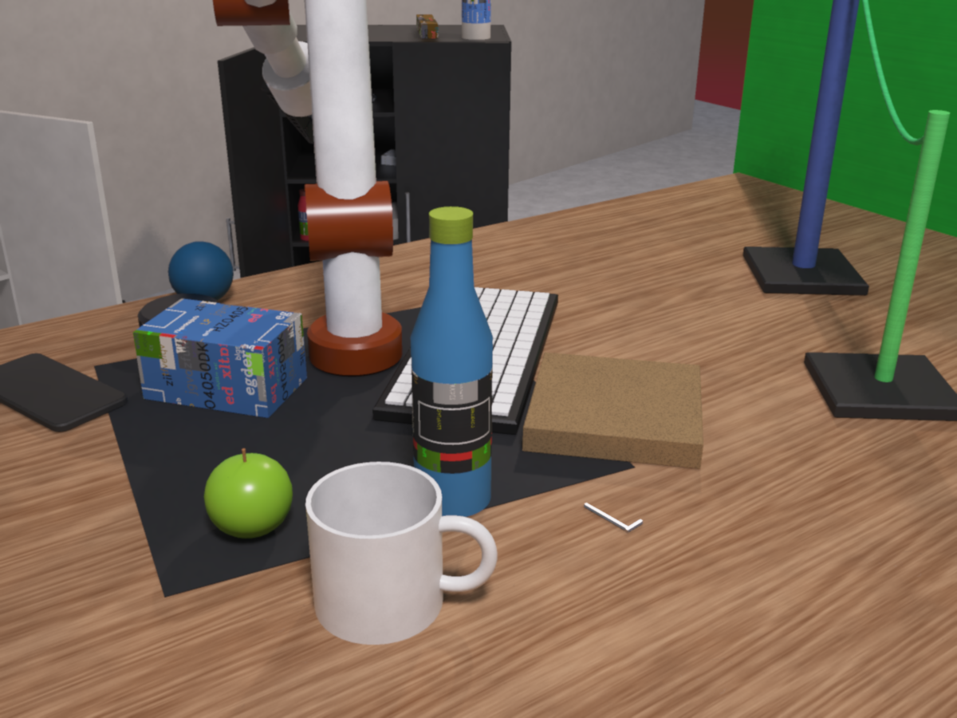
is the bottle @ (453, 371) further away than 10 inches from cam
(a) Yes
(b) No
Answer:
(a)
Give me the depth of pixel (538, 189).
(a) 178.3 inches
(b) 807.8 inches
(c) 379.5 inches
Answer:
(a)
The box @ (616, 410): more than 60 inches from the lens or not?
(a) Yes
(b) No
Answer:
(b)
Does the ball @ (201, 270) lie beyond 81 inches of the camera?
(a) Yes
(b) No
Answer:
(b)
